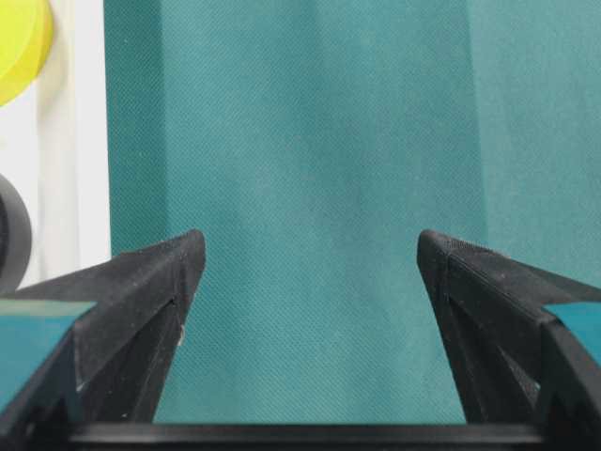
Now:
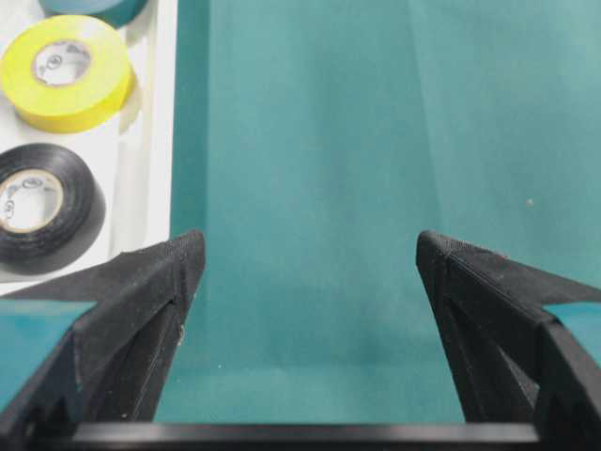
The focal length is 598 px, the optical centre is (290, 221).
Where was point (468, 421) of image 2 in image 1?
on the gripper
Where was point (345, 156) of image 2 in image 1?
[358, 148]
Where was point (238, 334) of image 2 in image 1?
[217, 408]
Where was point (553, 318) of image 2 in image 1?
on the gripper
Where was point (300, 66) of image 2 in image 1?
out of view
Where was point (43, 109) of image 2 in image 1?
out of view
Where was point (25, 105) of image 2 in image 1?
out of view
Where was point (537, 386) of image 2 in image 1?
on the gripper
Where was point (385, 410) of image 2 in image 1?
out of view
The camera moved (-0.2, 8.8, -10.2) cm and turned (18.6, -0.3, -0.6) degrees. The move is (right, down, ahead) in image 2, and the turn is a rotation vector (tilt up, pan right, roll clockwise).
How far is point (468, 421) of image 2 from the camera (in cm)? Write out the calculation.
Match in image 1: it moves with the camera, so can't triangulate
Depth by eye ≈ 12.7 cm
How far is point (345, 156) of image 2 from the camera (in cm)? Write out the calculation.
Match in image 1: (358, 148)
Lens distortion: small
Corrected for the turn = (358, 148) rotated by (-18.6, 0.3, 0.6) degrees = (362, 345)
Parallax in y = 345 − 156 = 189 px
Pixels from centre = 345 − 221 = 124 px
Depth = (focal length × move down − pixels from centre × move ahead) / parallax = (598 × 8.8 − 124 × (-10.2)) / 189 = (5262.4 − (-1264.8)) / 189 = 6527.2 / 189 = 34.5 cm
